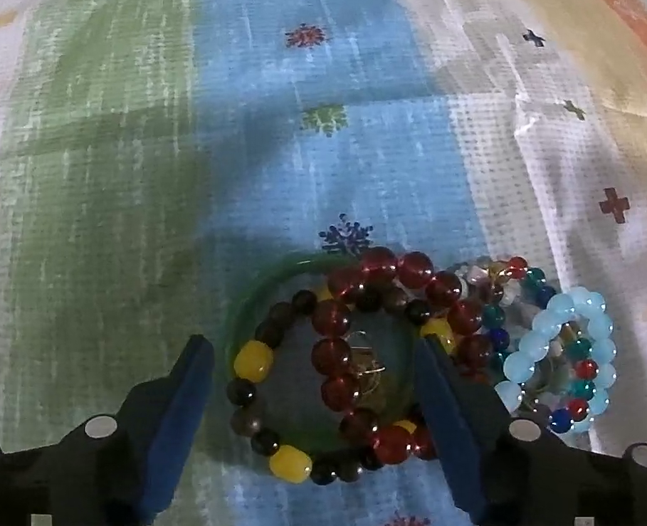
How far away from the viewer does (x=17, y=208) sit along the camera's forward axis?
0.516ft

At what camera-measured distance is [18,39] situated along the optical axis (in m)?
0.186

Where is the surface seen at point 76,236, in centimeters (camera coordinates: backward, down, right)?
(-15.8, -1.0, -10.1)

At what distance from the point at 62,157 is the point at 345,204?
12.9cm

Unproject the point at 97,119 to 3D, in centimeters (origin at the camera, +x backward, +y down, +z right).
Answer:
(-17.7, -6.6, -10.5)

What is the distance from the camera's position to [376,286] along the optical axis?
5.96 inches

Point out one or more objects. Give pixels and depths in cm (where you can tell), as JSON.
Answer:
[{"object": "dark red bead bracelet", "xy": [342, 324]}, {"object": "striped cloth", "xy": [93, 124], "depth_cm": 17.5}, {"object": "green bangle", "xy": [250, 302]}]

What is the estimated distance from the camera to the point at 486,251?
0.173 m

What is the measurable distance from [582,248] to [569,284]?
0.021m

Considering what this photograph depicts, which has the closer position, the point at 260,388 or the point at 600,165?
the point at 260,388

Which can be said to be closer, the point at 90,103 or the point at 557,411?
the point at 557,411

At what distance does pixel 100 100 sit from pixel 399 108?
0.470 feet

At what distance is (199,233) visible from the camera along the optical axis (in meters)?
0.165

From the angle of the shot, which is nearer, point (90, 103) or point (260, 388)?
point (260, 388)

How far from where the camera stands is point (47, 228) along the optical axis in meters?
0.157

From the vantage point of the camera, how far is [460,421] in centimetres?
8.3

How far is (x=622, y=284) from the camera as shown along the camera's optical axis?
17.3cm

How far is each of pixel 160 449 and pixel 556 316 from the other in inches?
5.65
